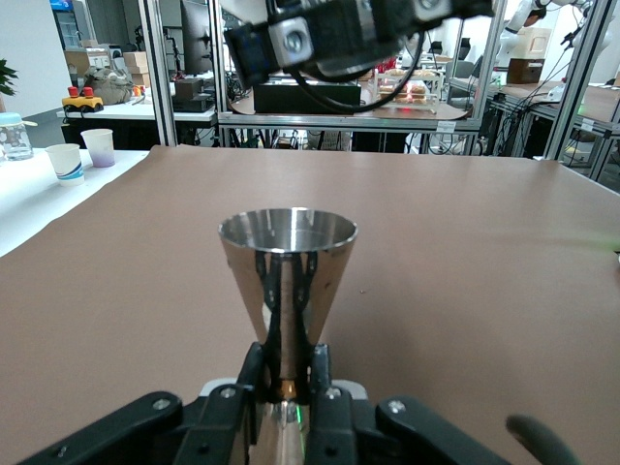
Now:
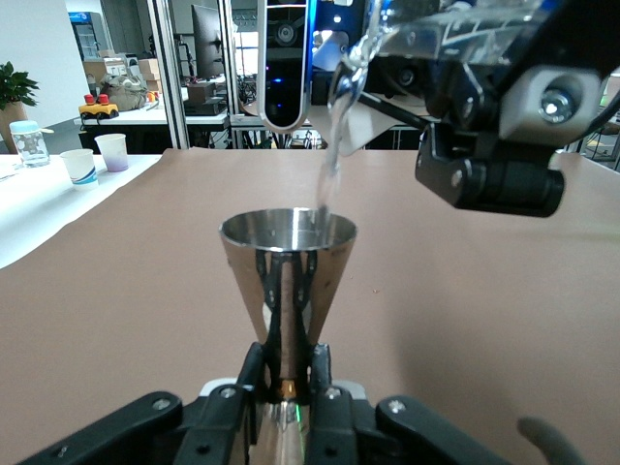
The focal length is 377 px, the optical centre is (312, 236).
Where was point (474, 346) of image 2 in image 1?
[456, 345]
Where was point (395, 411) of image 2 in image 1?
on the gripper
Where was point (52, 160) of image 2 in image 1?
[36, 153]
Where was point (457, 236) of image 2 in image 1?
[441, 239]
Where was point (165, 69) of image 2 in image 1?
[153, 64]
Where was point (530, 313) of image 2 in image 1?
[509, 314]
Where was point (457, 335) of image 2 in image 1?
[440, 335]
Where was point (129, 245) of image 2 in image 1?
[118, 243]
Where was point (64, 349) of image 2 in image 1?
[55, 346]
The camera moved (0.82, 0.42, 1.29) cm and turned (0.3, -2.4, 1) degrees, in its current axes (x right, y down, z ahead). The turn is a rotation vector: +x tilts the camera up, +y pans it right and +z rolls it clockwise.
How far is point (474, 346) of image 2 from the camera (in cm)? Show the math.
In image 1: (456, 345)
Lens distortion: small
With the camera's turn undone = (456, 345) rotated by (-0.3, 2.4, -1) degrees = (477, 346)
Shift in x = 477 − 474 = 3 px, too small to triangulate
Depth ≈ 40.4 cm
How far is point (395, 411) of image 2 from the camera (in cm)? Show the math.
In image 1: it moves with the camera, so can't triangulate
Depth ≈ 10.8 cm
